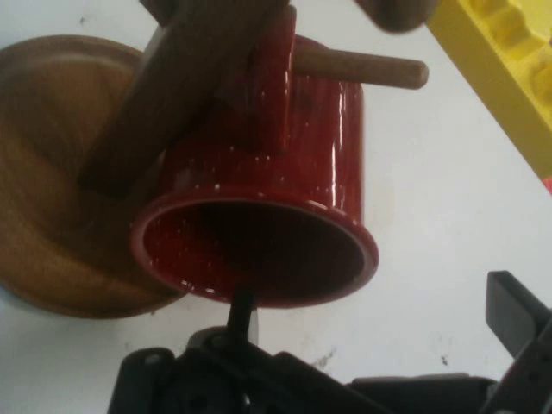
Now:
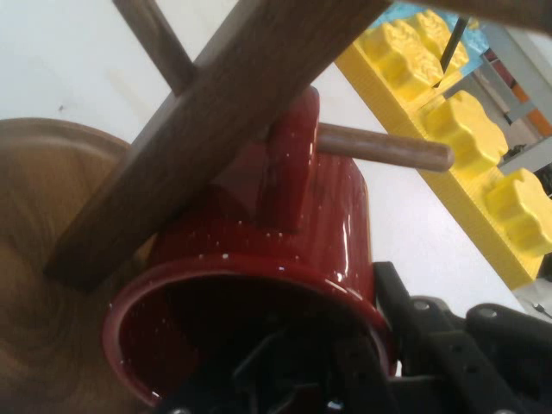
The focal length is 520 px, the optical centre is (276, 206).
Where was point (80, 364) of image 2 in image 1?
[116, 258]
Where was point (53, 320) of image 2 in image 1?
[89, 222]
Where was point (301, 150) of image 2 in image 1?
[278, 78]
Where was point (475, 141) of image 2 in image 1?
[524, 18]
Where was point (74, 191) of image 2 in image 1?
[98, 104]
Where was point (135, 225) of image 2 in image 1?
[145, 143]
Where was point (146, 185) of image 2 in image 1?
[147, 109]
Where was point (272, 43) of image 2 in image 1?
out of view
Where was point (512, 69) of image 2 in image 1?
out of view
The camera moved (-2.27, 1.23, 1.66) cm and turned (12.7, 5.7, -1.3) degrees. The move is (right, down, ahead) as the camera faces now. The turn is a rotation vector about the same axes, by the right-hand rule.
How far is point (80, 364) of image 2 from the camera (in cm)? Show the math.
Match in image 1: (116, 258)
Lens distortion: small
With the camera's turn undone = (116, 258) rotated by (-12.7, -5.7, 1.3) degrees = (45, 379)
Parallax in x = 45 − 80 = -35 px
Pixels from centre = 45 − 276 = -231 px
Depth = (focal length × move right − pixels from centre × move ahead) / parallax = (520 × (-2.27) − (-231) × 1.66) / (-35) = (-1180.4 − (-383.46)) / (-35) = -796.94 / (-35) = 22.8 cm
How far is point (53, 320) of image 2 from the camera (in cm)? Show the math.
Match in image 1: (89, 222)
Lens distortion: small
With the camera's turn undone = (89, 222) rotated by (-12.7, -5.7, 1.3) degrees = (19, 338)
Parallax in x = 19 − 53 = -34 px
Pixels from centre = 19 − 276 = -257 px
Depth = (focal length × move right − pixels from centre × move ahead) / parallax = (520 × (-2.27) − (-257) × 1.66) / (-34) = (-1180.4 − (-426.62)) / (-34) = -753.78 / (-34) = 22.2 cm
